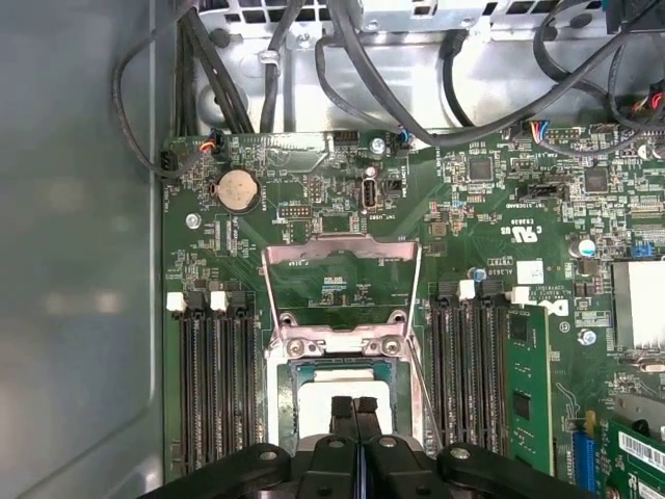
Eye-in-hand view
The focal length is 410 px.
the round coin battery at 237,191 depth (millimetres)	203
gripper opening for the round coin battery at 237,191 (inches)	0.9
